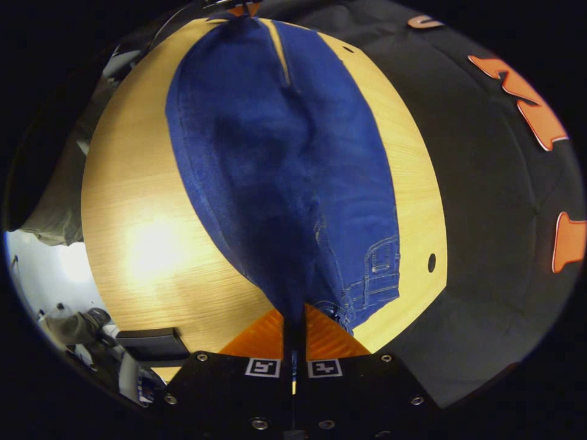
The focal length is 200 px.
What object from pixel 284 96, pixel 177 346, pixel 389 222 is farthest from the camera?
pixel 389 222

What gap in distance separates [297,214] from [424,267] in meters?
0.37

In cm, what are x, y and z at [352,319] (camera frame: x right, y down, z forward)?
(8.4, 15.9, 23.4)

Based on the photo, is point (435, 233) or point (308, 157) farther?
point (435, 233)

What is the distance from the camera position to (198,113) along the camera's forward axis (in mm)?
170

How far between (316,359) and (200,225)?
0.16 m

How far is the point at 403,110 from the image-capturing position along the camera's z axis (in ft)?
1.40

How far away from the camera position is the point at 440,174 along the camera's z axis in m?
0.43

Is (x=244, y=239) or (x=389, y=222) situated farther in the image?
(x=389, y=222)

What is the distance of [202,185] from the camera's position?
0.557 feet

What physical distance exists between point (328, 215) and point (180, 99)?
0.24 m

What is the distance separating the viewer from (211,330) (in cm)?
16.1

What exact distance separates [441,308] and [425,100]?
71.2cm

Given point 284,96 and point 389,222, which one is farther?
point 389,222

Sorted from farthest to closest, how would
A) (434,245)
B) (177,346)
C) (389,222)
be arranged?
(434,245)
(389,222)
(177,346)

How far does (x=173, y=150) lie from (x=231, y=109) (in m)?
0.09

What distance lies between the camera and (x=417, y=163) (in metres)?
0.40

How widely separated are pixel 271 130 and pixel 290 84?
11.8 cm

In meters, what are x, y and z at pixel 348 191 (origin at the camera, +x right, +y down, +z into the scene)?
(0.074, -0.044, 0.256)

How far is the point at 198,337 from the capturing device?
0.500 feet

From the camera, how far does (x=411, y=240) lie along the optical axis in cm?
34.4

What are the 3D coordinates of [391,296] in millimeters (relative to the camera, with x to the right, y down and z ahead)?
(172, 150, 285)

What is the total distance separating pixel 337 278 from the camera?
8.87 inches
